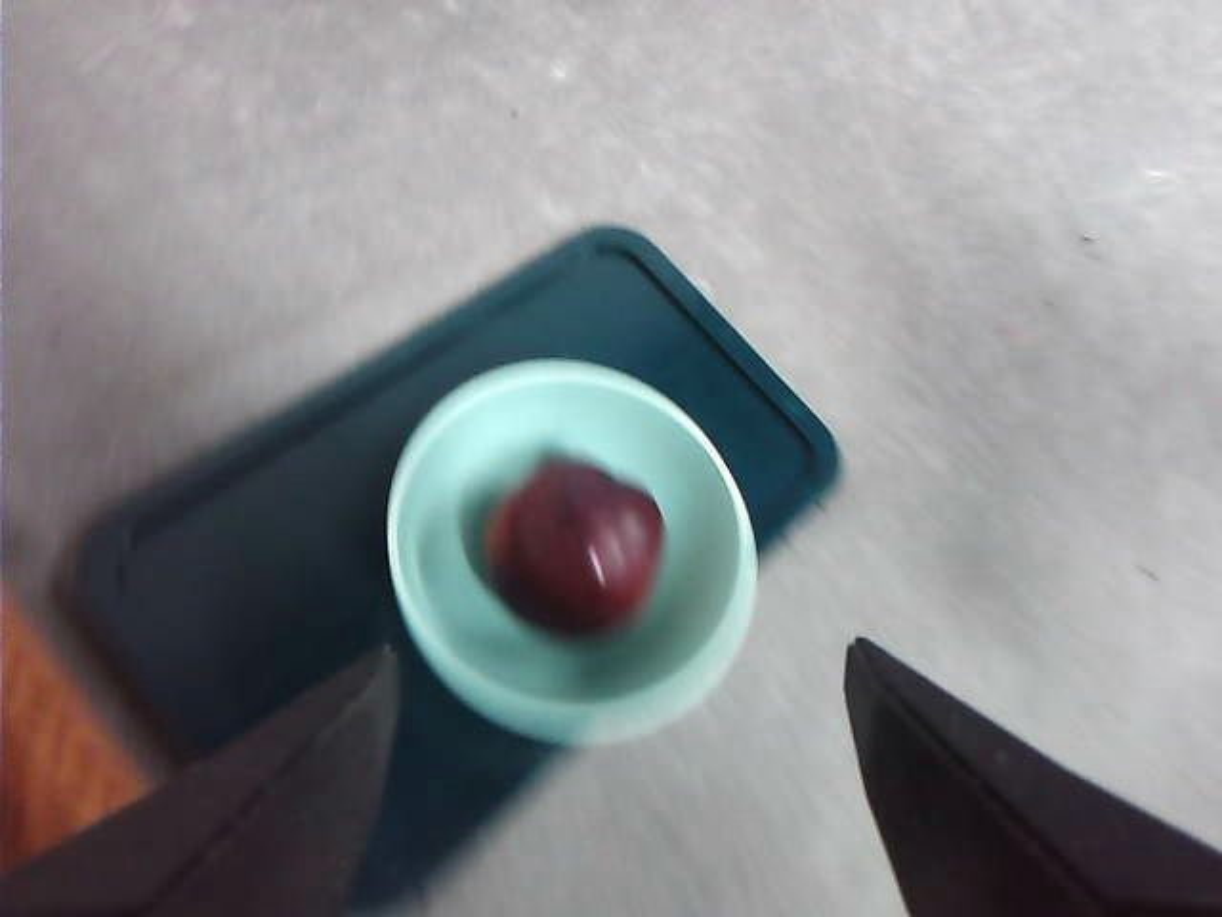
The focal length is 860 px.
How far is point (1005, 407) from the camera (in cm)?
43.3
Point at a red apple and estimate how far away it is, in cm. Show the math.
Location: (575, 539)
Opposite edges: (495, 510), (649, 587)
Apparent size = sqrt((649 - 495)**2 + (587 - 510)**2) = 172 px
Physical size ~ 5.8 cm
Distance = focal length * physical size / apparent size = 860 * 5.8 / 172 = 29.0 cm
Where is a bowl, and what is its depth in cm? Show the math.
Location: (554, 688)
Opposite edges: (390, 551), (755, 551)
Apparent size = 755 - 390 = 365 px
Physical size ~ 12.0 cm
Distance = focal length * physical size / apparent size = 860 * 12.0 / 365 = 28.3 cm
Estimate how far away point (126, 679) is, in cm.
28.3
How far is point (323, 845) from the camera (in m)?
0.099
